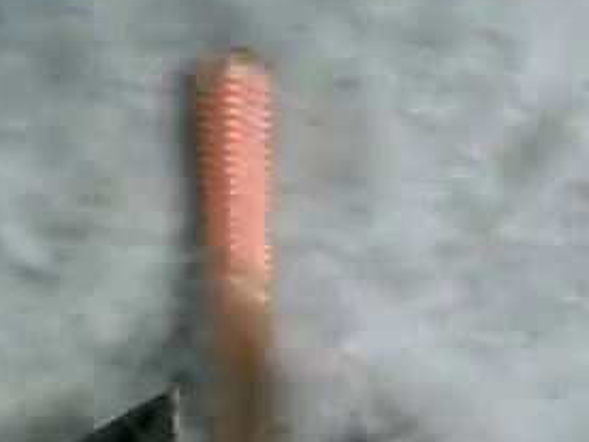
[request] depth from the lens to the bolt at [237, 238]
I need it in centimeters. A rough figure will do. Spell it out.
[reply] Fourteen centimetres
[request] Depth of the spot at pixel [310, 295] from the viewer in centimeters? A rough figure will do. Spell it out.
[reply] Fifteen centimetres
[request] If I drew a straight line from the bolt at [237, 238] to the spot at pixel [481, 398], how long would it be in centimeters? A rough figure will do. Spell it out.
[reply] Six centimetres
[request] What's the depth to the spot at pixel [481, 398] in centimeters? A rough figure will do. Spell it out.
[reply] Seventeen centimetres
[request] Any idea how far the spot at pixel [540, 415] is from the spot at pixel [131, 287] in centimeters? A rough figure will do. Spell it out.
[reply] Eight centimetres
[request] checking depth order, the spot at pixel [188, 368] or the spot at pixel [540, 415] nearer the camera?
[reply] The spot at pixel [188, 368]
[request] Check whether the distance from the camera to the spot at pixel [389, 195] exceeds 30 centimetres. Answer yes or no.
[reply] No
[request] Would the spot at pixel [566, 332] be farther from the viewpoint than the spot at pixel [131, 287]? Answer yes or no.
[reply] Yes
